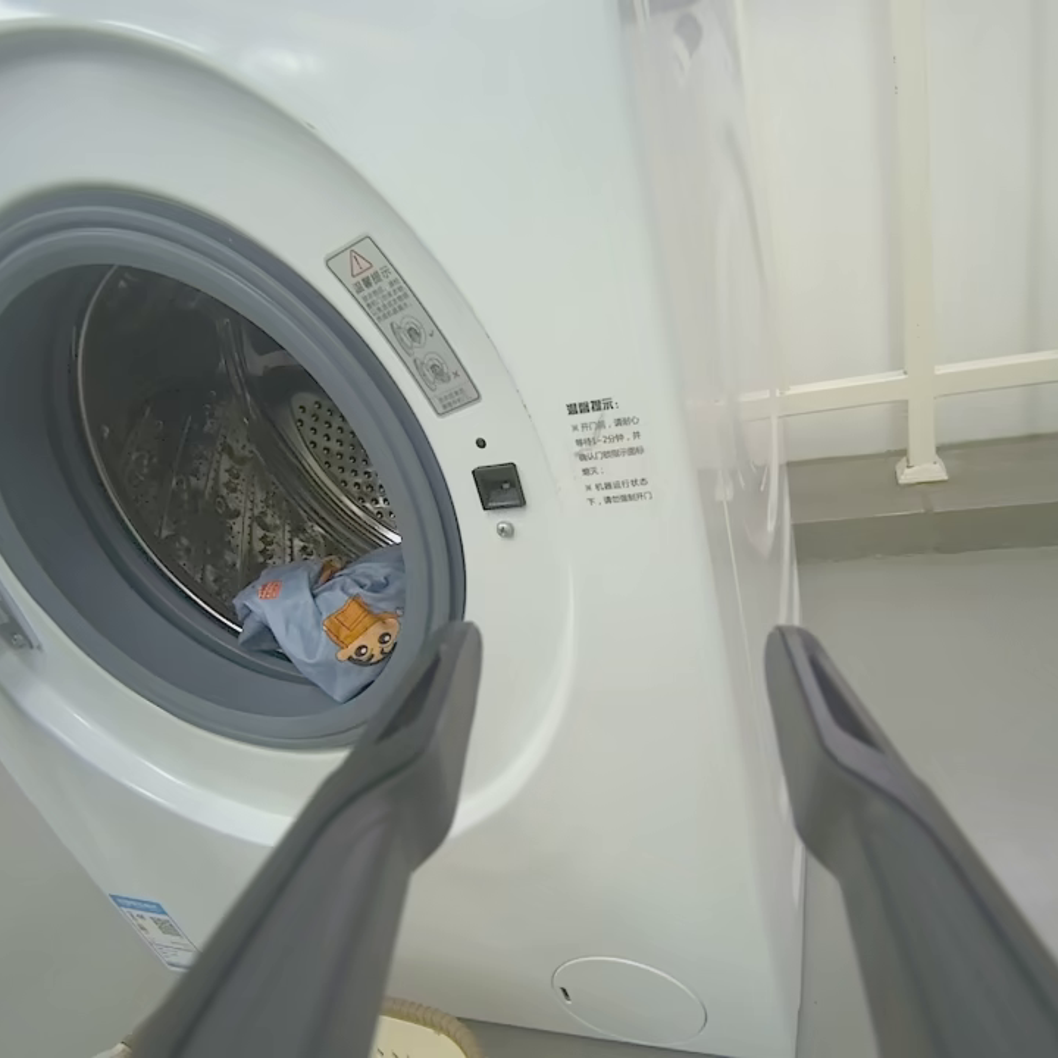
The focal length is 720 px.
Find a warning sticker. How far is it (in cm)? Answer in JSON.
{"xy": [363, 269], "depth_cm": 30.6}
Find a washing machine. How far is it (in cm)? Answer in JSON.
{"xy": [181, 225], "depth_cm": 31.6}
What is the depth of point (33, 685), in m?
0.51
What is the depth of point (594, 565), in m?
0.32
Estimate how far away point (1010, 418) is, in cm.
105.8
